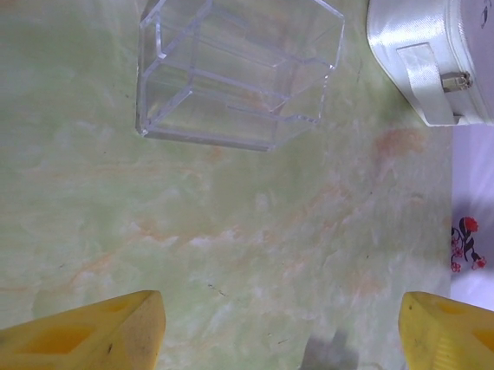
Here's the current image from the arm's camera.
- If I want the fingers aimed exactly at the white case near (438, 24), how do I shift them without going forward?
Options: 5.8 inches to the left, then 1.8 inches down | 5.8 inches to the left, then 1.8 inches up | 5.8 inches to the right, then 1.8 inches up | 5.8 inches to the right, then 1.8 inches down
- 5.8 inches to the right, then 1.8 inches up
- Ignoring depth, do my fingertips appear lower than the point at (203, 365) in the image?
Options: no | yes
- no
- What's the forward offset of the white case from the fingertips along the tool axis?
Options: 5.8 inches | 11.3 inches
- 11.3 inches
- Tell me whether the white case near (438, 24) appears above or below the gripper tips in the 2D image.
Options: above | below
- above
